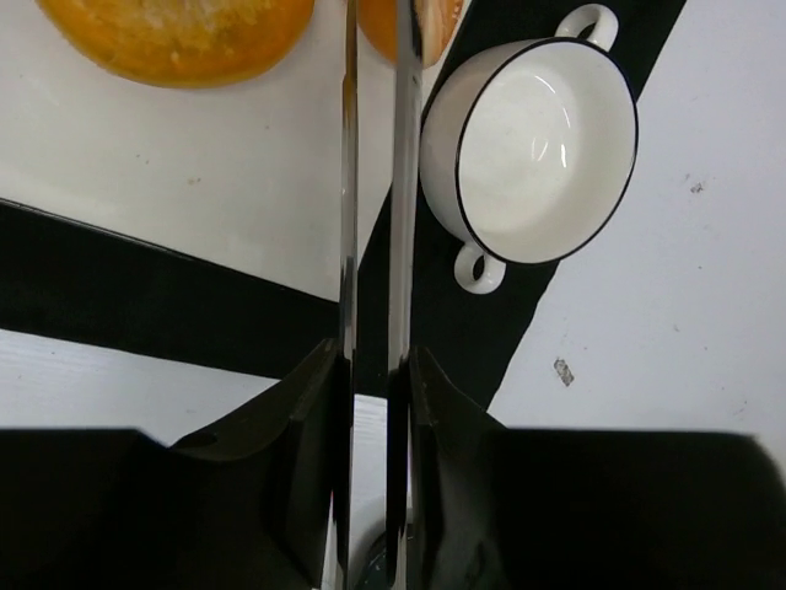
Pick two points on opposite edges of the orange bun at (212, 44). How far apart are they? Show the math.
True size ≈ 7.7 cm
Endpoints: (73, 44), (294, 44)
Apparent size = 294 − 73 = 221 px
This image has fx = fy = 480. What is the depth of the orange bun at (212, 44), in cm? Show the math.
Distance = focal length × true size ÷ apparent size = 480 × 7.7 ÷ 221 = 16.7 cm
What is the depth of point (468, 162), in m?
0.266
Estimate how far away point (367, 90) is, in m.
0.224
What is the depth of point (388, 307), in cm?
27.7
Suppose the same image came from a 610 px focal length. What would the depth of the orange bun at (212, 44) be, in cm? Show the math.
Distance = focal length × true size ÷ apparent size = 610 × 7.7 ÷ 221 = 21.3 cm
